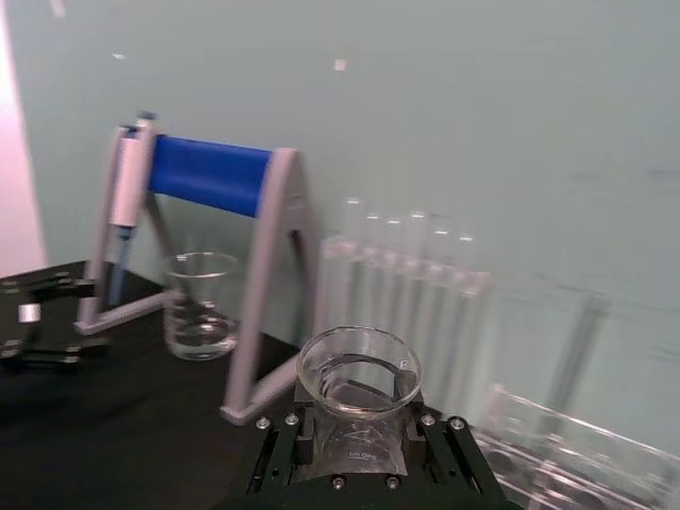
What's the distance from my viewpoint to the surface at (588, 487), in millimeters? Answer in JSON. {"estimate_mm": 363}
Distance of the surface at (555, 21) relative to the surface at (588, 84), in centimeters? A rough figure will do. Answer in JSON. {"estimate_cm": 6}
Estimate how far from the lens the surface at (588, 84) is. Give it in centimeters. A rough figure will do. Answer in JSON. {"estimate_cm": 33}
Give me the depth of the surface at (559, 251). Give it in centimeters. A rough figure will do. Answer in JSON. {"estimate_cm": 37}
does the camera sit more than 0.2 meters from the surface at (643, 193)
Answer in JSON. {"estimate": true}
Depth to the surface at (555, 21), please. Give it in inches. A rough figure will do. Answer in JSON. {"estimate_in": 13}
